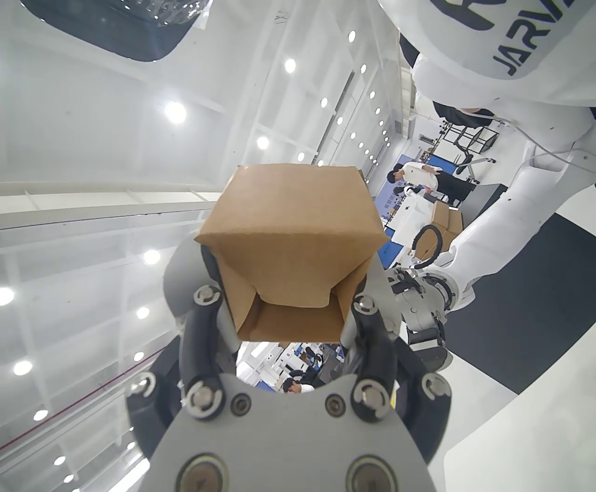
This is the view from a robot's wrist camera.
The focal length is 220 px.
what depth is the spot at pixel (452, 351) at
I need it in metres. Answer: 1.014 m
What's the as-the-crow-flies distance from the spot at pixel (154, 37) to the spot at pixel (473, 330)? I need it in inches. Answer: 52.5 in
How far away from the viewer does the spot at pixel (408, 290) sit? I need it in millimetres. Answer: 325 mm
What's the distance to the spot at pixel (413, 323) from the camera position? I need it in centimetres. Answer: 30.4 cm
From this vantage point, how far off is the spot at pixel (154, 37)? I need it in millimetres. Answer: 204 mm
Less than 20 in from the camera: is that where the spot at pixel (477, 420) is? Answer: no
